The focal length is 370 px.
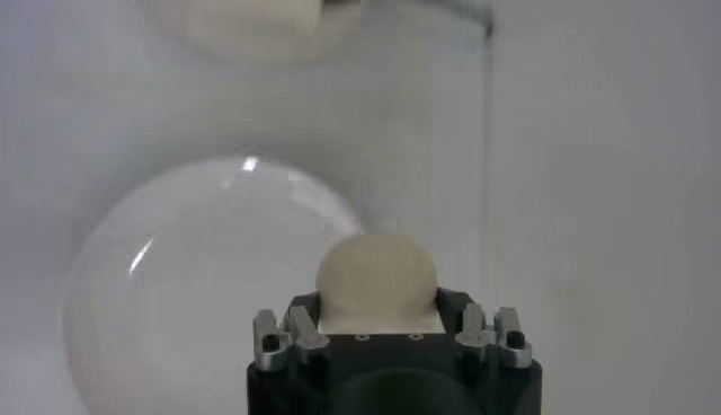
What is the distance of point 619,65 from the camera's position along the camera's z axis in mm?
365

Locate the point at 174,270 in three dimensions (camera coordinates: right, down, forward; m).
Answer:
(-0.194, 0.057, 0.378)

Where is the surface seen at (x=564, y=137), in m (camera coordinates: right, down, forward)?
(0.226, -0.087, 0.414)

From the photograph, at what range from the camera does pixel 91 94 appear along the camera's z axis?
361mm

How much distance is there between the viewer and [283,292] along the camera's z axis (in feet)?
1.372

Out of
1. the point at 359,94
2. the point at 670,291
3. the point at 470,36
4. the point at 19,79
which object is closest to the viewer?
the point at 670,291

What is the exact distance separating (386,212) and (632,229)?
255 mm

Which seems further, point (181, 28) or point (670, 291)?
point (181, 28)

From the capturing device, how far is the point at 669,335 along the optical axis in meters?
0.309

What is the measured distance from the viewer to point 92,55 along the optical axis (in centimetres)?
36.2

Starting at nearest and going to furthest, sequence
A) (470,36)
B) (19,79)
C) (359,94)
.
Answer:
(19,79) → (359,94) → (470,36)

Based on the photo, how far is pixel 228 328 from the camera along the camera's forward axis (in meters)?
0.397

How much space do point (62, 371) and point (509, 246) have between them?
0.506 m

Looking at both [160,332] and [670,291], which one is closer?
[670,291]

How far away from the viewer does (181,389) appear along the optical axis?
1.246 ft

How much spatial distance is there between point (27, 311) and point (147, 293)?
0.098 metres

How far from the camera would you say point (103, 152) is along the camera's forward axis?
0.363m

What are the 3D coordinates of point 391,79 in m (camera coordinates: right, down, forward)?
(0.036, -0.173, 0.477)

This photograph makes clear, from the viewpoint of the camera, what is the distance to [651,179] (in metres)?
0.329

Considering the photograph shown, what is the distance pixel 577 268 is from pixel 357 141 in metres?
0.285

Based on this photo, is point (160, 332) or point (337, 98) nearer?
point (160, 332)

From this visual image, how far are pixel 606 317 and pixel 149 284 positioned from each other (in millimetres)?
453

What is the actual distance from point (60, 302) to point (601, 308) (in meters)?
0.523
